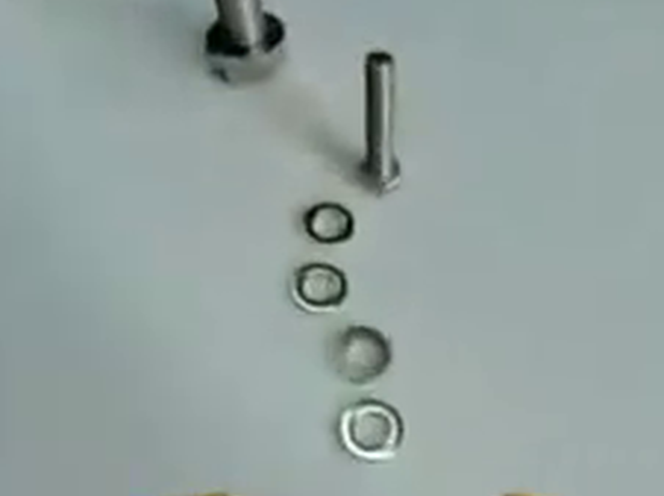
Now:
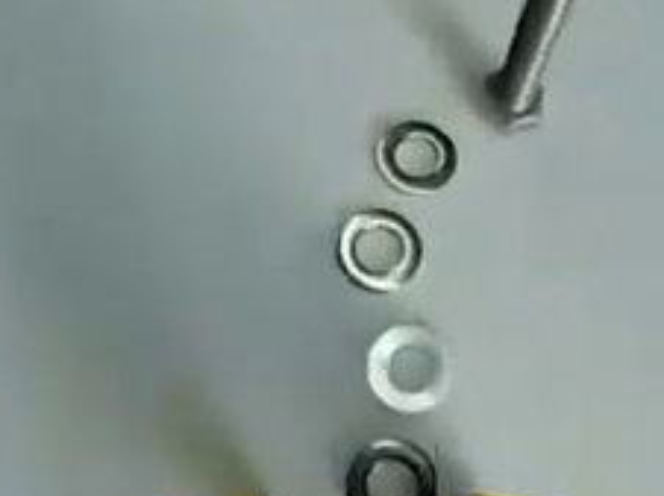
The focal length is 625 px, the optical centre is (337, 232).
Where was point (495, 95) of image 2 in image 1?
[368, 172]
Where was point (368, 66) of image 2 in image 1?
[278, 177]
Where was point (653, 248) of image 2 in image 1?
[504, 236]
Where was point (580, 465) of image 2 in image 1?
[498, 386]
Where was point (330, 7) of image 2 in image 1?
[242, 145]
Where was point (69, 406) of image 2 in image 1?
[133, 451]
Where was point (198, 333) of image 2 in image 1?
[213, 375]
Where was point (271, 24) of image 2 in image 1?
[205, 167]
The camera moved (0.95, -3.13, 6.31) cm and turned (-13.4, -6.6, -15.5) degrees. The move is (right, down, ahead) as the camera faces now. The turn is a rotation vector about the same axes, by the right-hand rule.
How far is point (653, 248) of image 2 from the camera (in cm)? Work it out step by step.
Match in image 1: (504, 236)
Lens distortion: too large to triangulate
Estimated depth ≈ 13.7 cm
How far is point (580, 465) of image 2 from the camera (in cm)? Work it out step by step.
Match in image 1: (498, 386)
Lens distortion: too large to triangulate
Estimated depth ≈ 12.1 cm
